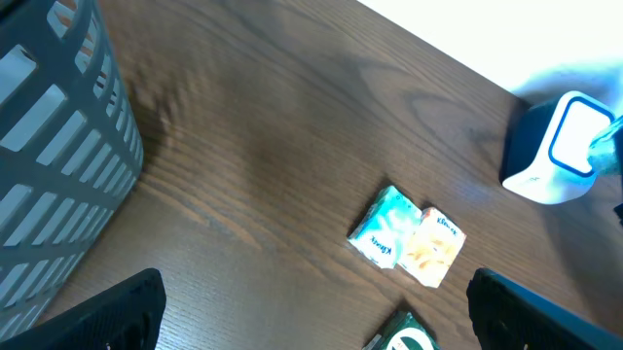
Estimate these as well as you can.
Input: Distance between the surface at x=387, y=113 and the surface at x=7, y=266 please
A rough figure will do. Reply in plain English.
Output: Just about 38 centimetres.
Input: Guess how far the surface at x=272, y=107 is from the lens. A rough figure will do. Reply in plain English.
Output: About 36 centimetres from the camera.
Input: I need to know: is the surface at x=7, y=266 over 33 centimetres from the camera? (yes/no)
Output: No
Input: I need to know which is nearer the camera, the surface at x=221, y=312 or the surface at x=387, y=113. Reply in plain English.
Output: It's the surface at x=221, y=312.
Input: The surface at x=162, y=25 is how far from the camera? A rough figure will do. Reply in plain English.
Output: 35 centimetres, roughly.
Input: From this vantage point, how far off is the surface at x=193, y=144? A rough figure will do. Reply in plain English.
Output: That's 33 centimetres.
